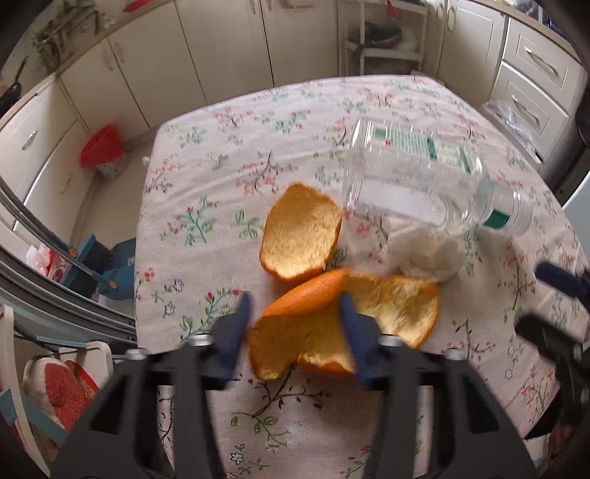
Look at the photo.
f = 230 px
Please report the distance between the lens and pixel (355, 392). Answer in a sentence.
The distance between the lens and pixel (355, 392) is 10.3 cm.
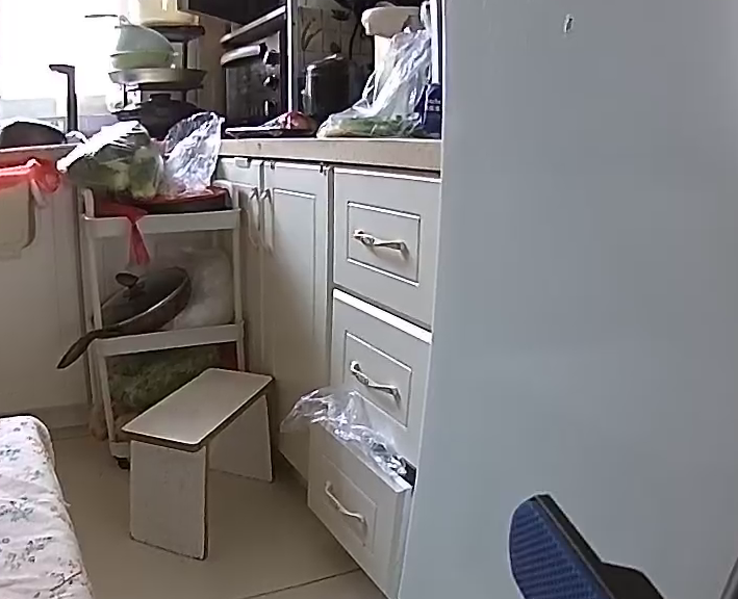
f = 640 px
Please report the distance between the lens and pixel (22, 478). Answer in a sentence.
The distance between the lens and pixel (22, 478) is 60.1 cm.
